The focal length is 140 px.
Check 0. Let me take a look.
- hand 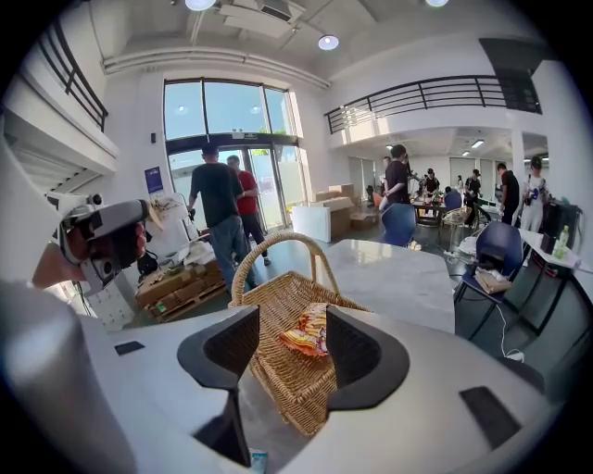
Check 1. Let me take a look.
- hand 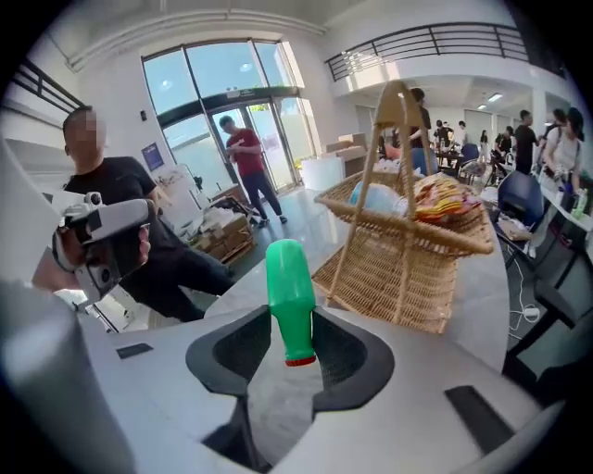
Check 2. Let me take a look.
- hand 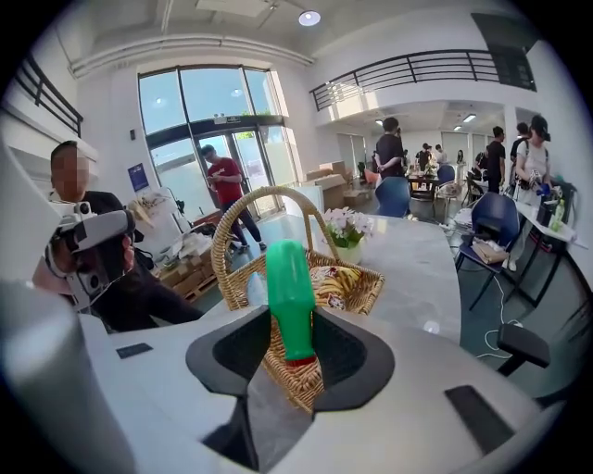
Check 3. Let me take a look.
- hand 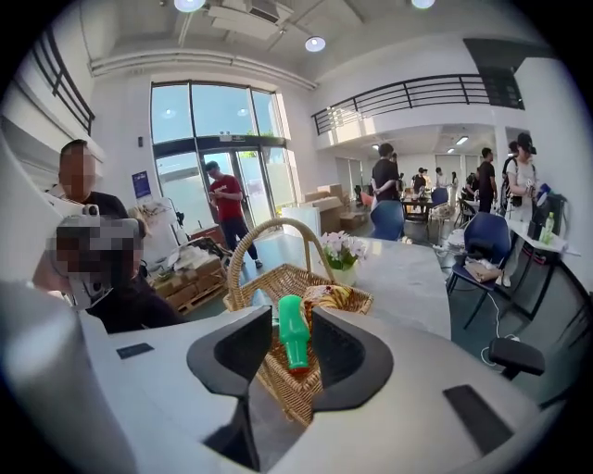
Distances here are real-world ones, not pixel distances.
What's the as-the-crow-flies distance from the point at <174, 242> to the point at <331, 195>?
The point at <331, 195> lies at a distance from the point at <174, 242> of about 3.69 m.
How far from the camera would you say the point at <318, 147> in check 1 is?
The distance between the lens and the point at <318, 147> in check 1 is 3.49 m.
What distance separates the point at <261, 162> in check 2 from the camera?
From where the picture was taken, the point at <261, 162> in check 2 is about 3.33 m away.
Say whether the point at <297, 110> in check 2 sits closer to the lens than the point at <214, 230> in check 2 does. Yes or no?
No
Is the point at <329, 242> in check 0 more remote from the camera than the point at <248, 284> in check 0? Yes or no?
Yes
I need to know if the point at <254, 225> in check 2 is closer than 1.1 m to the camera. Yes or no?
No
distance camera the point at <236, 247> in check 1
The point at <236, 247> in check 1 sits 1.81 m from the camera.
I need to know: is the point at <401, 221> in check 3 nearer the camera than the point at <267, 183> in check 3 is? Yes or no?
Yes
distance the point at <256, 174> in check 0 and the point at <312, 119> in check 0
Taking depth into account, the point at <256, 174> in check 0 and the point at <312, 119> in check 0 are 2.58 m apart.
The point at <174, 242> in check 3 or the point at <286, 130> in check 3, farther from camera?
Between the point at <174, 242> in check 3 and the point at <286, 130> in check 3, the greater distance from the camera belongs to the point at <286, 130> in check 3.
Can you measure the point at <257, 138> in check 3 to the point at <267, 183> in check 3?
The distance separating the point at <257, 138> in check 3 and the point at <267, 183> in check 3 is roughly 1.26 m.
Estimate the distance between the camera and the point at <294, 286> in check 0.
By my estimate, the point at <294, 286> in check 0 is 0.29 m from the camera.
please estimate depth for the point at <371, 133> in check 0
The distance between the lens and the point at <371, 133> in check 0 is 3.03 m.
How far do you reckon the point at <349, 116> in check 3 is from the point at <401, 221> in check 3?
Taking depth into account, the point at <349, 116> in check 3 and the point at <401, 221> in check 3 are 3.97 m apart.
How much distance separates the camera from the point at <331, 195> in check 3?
In camera coordinates, the point at <331, 195> in check 3 has a depth of 3.48 m.
